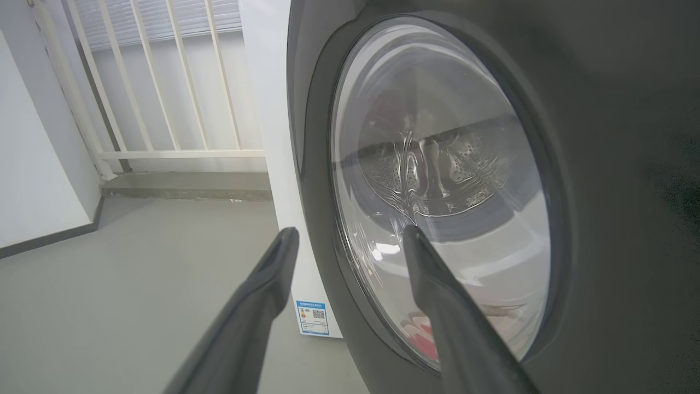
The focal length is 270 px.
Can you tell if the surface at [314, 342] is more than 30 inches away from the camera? no
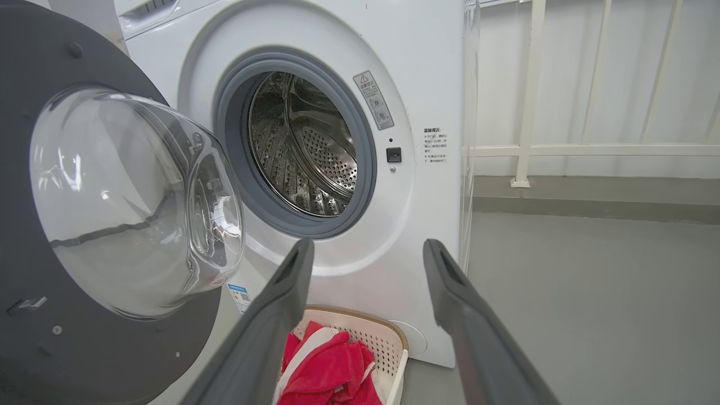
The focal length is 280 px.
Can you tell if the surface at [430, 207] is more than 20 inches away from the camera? no
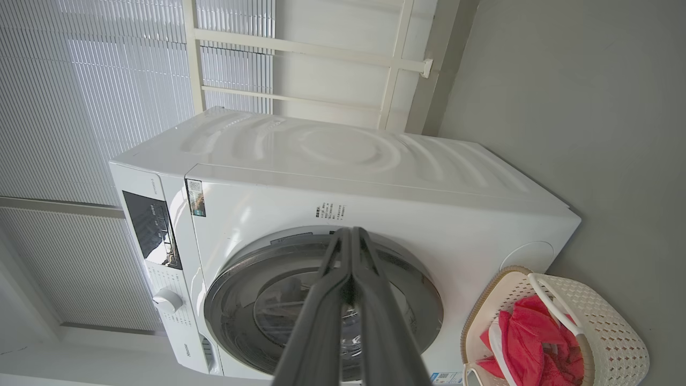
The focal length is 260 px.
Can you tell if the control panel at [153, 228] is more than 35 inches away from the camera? no
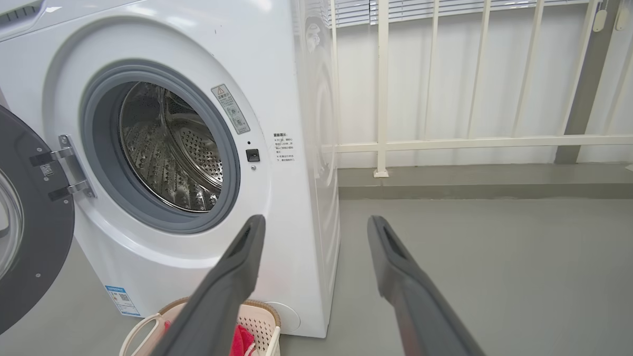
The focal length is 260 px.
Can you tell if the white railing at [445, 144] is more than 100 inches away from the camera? no
